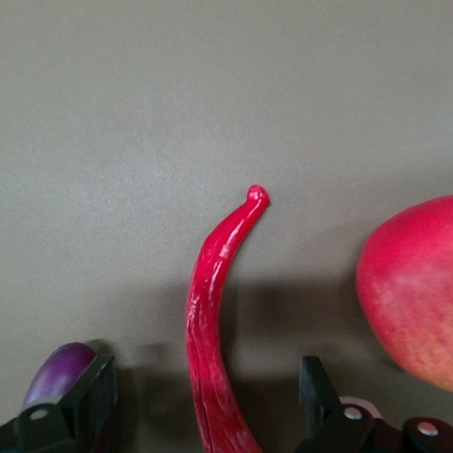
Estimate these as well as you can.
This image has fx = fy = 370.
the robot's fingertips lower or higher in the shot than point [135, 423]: Higher
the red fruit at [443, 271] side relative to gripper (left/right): Right
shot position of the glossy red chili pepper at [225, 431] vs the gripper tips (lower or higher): Lower
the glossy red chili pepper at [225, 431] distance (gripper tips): 33mm
